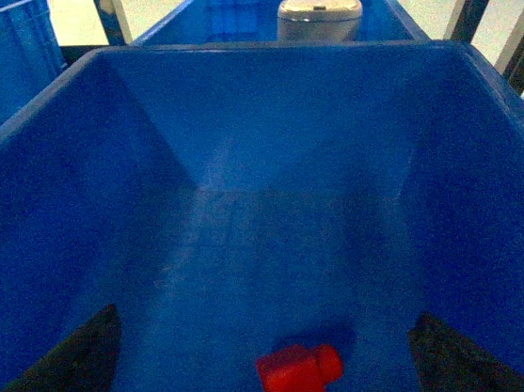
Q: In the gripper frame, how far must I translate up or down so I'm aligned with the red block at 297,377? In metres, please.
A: 0.143 m down
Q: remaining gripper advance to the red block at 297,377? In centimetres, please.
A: approx. 9.6 cm
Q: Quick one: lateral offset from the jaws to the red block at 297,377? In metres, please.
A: 0.035 m right
